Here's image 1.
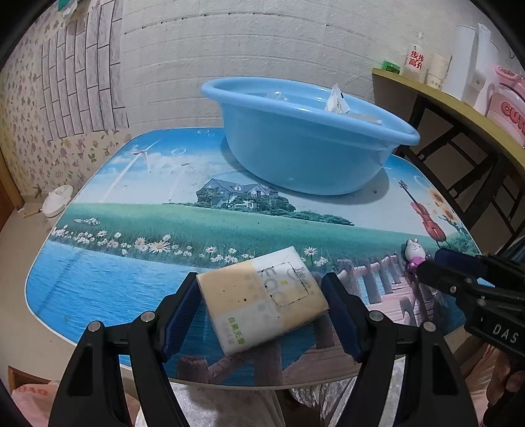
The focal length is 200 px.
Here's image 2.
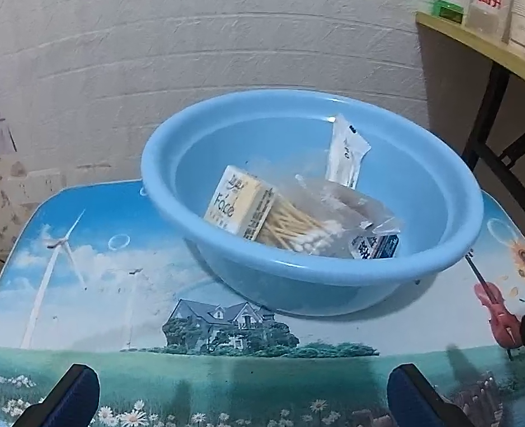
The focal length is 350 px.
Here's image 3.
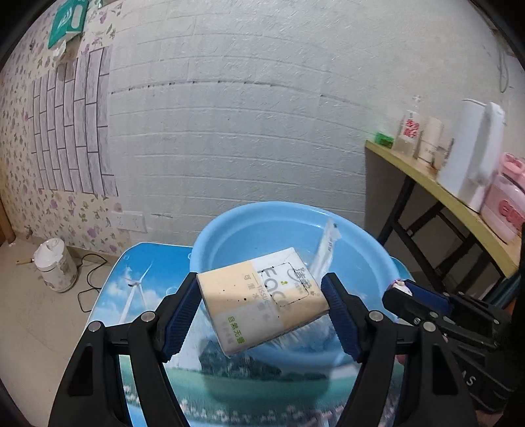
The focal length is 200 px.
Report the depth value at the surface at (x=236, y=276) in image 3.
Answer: roughly 106 mm
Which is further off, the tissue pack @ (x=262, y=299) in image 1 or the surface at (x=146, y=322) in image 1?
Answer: the tissue pack @ (x=262, y=299) in image 1
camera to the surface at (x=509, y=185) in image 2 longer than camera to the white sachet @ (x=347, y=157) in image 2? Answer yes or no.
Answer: yes
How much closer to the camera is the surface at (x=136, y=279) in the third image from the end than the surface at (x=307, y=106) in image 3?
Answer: 401 mm
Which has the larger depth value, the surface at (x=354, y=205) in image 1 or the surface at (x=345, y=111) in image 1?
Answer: the surface at (x=345, y=111) in image 1
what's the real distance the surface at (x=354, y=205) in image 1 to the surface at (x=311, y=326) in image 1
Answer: roughly 144 mm
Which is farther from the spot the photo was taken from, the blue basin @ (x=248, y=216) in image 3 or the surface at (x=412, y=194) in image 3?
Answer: the surface at (x=412, y=194) in image 3
